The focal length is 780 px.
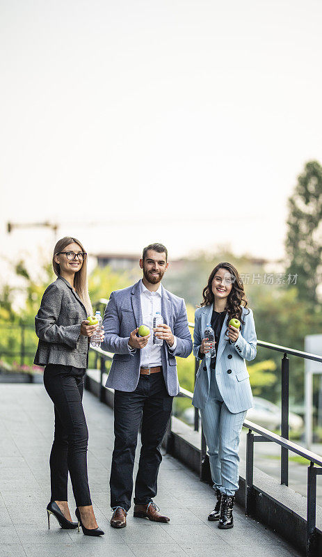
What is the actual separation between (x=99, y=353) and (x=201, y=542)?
210 inches

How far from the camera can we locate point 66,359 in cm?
450

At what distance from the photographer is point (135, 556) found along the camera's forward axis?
14.0ft

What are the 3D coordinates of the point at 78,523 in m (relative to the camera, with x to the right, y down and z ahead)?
(-0.49, 1.46, 4.62)

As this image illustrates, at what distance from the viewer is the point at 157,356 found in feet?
16.0

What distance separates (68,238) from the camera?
4648 mm

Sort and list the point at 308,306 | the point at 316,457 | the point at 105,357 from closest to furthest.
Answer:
the point at 316,457 < the point at 105,357 < the point at 308,306

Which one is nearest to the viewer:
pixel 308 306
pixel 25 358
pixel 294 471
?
pixel 294 471

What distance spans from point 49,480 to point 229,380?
6.11ft

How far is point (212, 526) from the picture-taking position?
4922 millimetres

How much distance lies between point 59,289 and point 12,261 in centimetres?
3712

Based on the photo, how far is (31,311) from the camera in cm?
3784

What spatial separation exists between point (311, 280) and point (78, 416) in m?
54.5

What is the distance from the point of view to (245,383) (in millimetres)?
4906

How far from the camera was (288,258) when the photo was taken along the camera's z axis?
57719mm

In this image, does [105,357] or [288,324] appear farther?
[288,324]

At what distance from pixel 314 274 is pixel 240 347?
54.1 metres

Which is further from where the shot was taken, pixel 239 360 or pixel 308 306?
pixel 308 306

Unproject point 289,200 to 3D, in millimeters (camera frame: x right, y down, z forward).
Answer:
(9757, -5880, 58875)

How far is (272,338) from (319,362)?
178 feet

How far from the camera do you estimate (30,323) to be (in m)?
35.8

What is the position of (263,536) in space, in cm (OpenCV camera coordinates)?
(63, 158, 475)

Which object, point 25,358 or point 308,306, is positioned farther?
point 308,306
